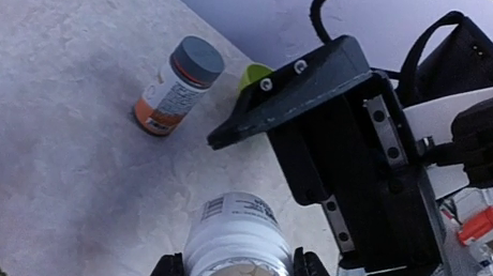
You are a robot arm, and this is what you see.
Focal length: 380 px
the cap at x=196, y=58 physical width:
4.9 centimetres.
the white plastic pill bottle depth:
8.0 centimetres.
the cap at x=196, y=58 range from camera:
36.2 centimetres.
